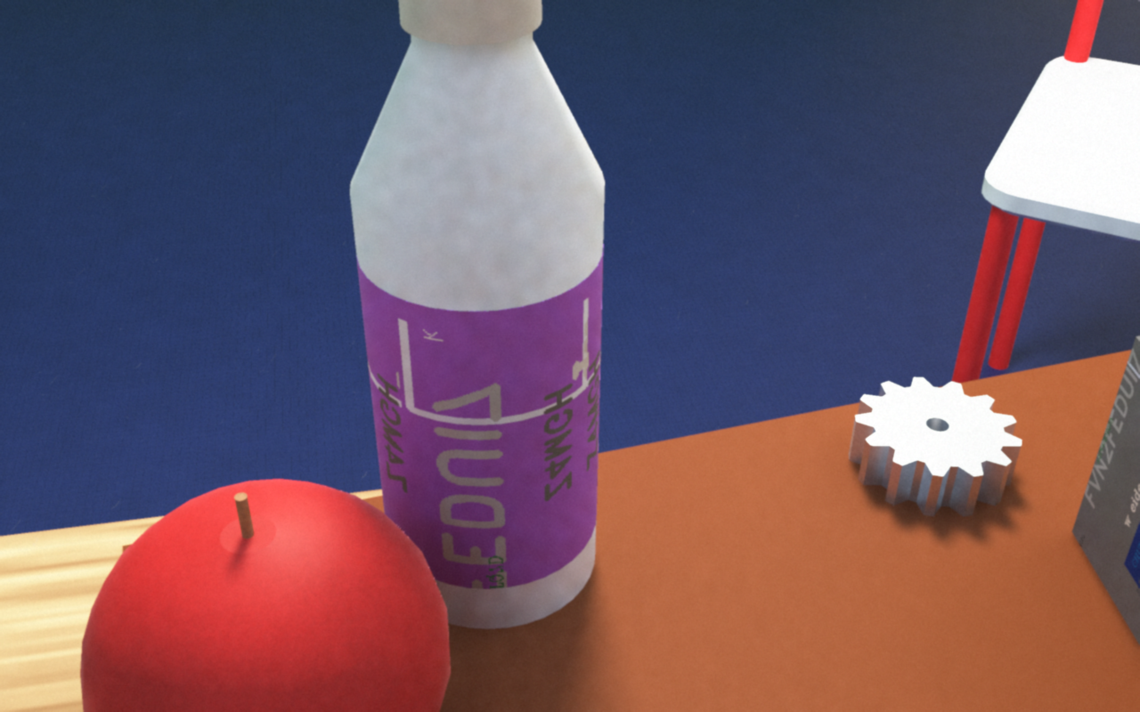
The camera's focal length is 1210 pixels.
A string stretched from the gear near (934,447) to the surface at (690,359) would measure 1.40 metres.
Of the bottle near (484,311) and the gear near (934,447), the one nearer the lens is the bottle.
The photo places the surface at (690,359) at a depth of 1.76 metres.
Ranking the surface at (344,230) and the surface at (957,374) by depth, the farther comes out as the surface at (344,230).
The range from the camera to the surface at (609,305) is 1.87 metres.
